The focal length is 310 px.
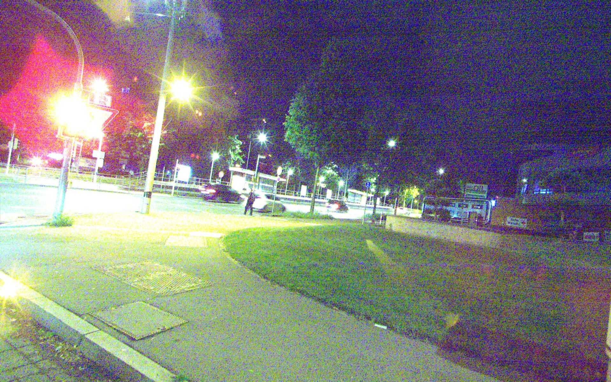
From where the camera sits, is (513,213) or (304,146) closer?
(304,146)

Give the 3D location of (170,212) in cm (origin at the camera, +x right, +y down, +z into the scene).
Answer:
(-692, 63, 1593)

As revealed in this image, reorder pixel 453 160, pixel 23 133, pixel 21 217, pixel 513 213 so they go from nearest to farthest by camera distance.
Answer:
1. pixel 21 217
2. pixel 23 133
3. pixel 513 213
4. pixel 453 160

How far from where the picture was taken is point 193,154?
6367 centimetres

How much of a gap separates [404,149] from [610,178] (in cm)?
3626

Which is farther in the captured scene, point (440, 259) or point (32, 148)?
point (32, 148)

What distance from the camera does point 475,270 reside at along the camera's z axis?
560 centimetres

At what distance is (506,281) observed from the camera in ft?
17.1

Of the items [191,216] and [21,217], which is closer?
[21,217]

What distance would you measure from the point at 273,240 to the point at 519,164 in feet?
203

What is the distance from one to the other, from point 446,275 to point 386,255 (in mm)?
1171

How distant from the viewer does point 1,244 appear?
132 feet

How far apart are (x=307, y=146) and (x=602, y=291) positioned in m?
20.8

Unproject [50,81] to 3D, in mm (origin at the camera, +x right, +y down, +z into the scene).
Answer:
(-35592, -15796, 43583)

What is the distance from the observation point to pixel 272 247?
23.7ft

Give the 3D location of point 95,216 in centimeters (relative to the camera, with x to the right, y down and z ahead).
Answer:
(-749, 58, 1113)

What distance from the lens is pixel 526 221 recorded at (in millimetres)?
54771

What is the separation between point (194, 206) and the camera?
21.8 m

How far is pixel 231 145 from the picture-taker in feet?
183

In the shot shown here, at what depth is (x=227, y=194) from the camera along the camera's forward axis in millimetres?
28753

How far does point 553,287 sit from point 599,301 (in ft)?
1.82

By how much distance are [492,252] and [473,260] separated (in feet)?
2.67

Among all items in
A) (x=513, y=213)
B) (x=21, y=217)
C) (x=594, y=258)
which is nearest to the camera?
(x=594, y=258)
